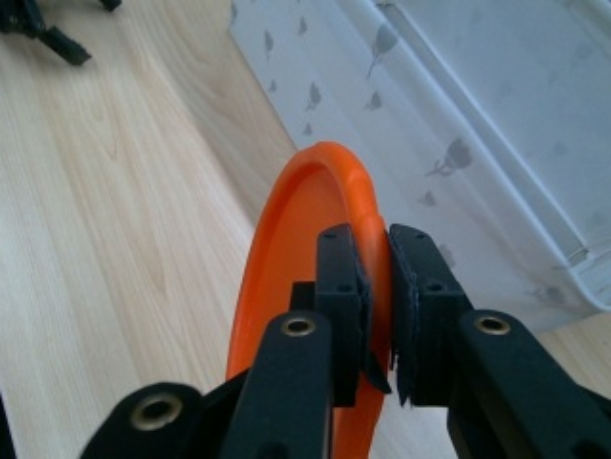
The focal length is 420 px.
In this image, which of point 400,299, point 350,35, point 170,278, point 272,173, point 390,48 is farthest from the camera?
point 272,173

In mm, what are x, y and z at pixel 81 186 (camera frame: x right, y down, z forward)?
(-201, -39, 388)

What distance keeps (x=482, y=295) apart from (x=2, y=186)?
1.317ft

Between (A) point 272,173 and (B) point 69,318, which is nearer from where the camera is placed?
(B) point 69,318

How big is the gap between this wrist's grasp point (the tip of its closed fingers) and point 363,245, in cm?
0.8

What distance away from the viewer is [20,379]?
31.3cm

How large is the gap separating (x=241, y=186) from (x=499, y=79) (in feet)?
1.15

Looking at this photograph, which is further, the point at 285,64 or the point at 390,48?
the point at 285,64

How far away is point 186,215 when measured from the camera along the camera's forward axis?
1.288 ft

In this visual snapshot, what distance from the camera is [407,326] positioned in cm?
8.1

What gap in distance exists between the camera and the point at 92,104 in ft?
1.42

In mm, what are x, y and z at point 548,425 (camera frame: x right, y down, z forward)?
(30, 24, 48)

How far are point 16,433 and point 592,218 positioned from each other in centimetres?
57.3

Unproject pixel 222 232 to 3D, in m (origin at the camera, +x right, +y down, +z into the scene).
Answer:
(-0.076, 0.003, 0.392)

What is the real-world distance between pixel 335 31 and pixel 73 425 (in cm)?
34.3

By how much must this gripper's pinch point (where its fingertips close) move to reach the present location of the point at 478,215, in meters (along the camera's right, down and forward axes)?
(0.088, -0.015, 0.135)

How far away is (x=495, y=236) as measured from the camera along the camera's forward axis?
9.47 inches

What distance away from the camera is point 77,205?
379mm

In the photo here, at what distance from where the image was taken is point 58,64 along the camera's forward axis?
44.7 centimetres

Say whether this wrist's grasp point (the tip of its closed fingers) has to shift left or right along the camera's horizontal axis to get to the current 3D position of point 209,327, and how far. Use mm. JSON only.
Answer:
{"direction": "left", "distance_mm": 97}

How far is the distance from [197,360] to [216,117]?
0.25m

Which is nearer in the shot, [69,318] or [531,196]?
[69,318]

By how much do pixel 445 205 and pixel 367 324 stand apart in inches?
7.95

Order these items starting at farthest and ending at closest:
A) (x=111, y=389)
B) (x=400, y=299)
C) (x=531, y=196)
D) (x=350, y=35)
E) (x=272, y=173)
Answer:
(x=531, y=196)
(x=272, y=173)
(x=111, y=389)
(x=350, y=35)
(x=400, y=299)

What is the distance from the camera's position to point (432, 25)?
567mm

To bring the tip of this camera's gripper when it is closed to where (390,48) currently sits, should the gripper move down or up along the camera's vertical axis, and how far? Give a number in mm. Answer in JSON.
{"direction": "up", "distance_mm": 126}

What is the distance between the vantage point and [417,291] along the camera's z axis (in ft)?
0.26
